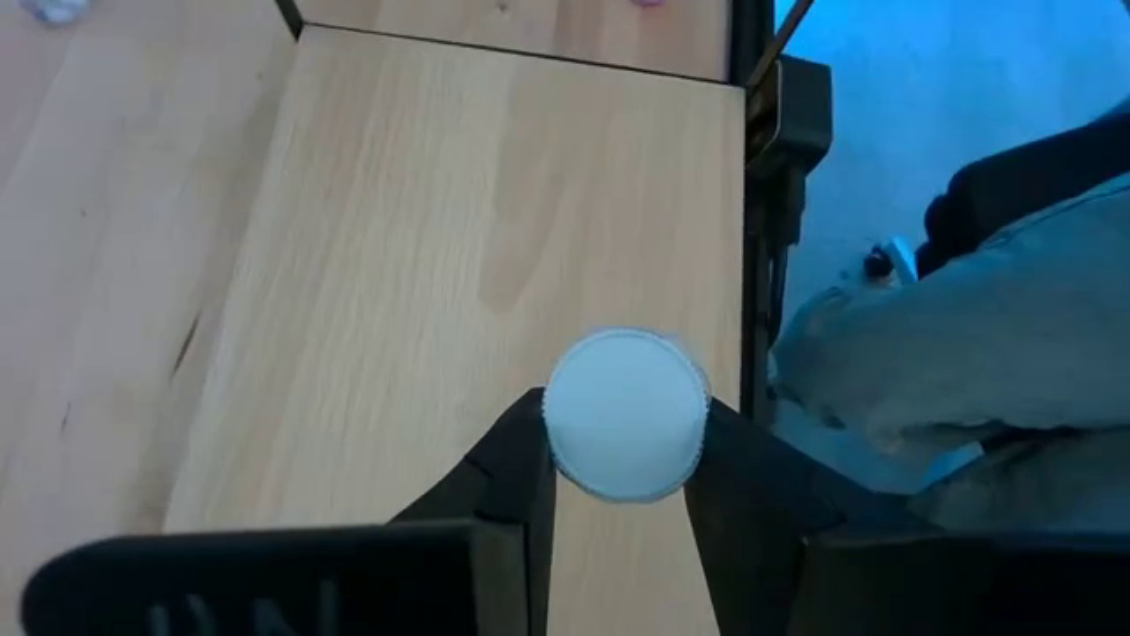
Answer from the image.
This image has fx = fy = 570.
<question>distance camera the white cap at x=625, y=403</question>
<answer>9.2 cm.</answer>
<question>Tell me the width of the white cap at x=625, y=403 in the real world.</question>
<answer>2.6 cm.</answer>
